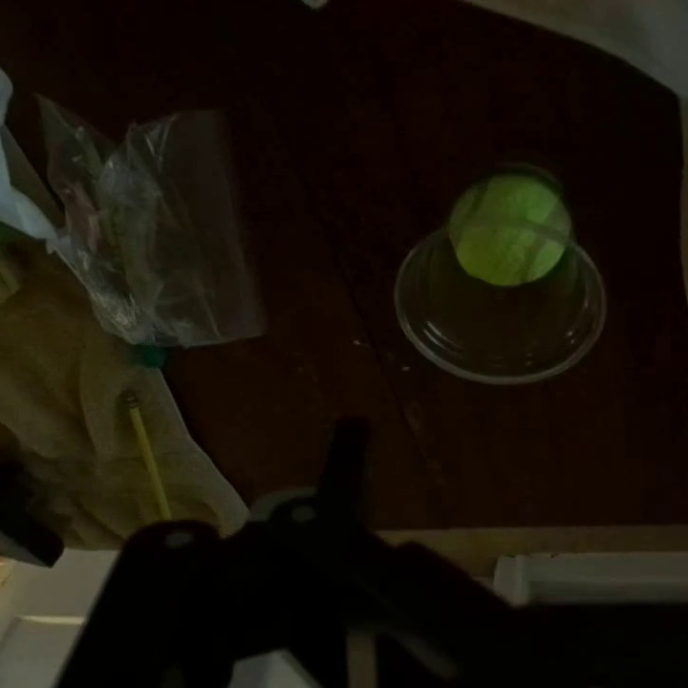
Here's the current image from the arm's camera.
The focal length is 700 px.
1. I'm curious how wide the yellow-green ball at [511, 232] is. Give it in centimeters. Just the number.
5.9
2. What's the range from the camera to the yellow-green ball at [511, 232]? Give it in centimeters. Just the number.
33.7
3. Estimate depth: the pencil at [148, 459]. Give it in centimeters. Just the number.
59.9
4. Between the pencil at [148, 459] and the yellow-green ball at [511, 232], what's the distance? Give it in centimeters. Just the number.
41.2
